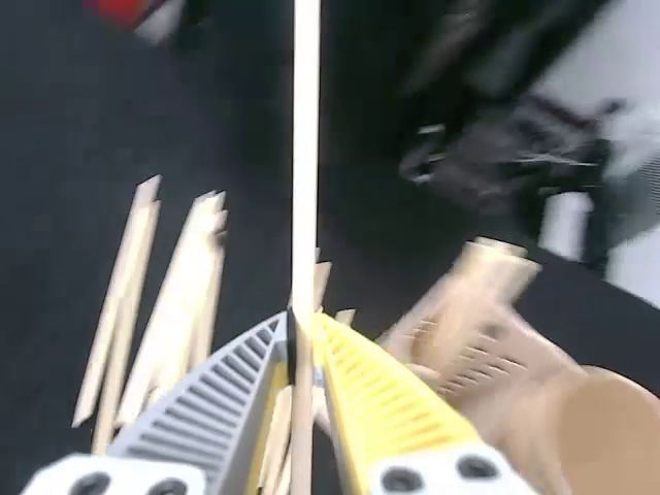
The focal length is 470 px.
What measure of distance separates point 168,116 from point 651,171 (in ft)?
3.978

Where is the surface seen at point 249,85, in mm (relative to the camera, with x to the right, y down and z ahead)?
(-73, -164, 494)

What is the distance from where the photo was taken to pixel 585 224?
49.72 inches

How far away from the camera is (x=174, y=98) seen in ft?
1.498

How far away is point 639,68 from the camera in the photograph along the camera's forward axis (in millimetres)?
1301

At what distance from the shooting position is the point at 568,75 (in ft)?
4.759

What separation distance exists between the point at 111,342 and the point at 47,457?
8.2cm

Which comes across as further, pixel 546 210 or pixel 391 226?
pixel 546 210

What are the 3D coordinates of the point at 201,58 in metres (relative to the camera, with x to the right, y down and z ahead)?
(-0.121, -0.189, 0.487)

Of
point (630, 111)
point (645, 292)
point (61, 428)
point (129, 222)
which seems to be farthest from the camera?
point (630, 111)

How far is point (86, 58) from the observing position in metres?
0.449

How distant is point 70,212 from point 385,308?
276 millimetres

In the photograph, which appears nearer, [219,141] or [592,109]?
[219,141]

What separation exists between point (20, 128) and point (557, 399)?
0.449 metres

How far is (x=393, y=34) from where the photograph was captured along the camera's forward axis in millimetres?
532

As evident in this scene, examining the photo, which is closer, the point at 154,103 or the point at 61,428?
the point at 61,428

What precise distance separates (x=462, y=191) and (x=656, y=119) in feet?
1.683

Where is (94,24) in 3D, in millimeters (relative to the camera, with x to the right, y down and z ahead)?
(-224, -216, 469)

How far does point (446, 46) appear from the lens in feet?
1.891

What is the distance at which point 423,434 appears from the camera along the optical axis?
0.085 meters

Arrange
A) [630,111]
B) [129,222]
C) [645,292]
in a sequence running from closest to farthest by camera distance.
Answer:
[129,222] < [645,292] < [630,111]

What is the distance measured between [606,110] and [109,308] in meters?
1.551

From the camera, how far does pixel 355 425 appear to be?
89 mm
